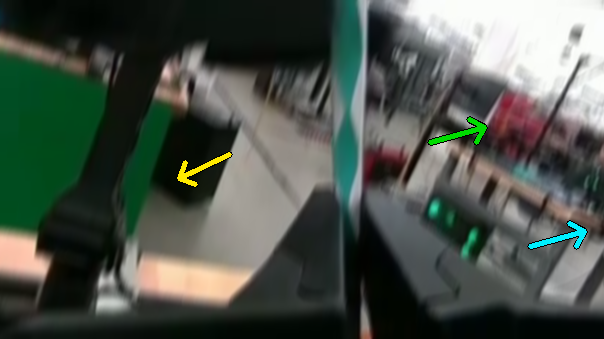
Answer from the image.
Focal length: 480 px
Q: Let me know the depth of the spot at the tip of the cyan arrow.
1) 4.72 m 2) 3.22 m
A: 2) 3.22 m
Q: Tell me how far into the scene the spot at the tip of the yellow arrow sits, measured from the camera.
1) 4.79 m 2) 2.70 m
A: 2) 2.70 m
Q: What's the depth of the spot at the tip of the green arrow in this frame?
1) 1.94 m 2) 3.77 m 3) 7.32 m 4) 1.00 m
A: 2) 3.77 m
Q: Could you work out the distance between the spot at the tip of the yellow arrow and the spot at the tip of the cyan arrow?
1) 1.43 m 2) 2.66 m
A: 2) 2.66 m
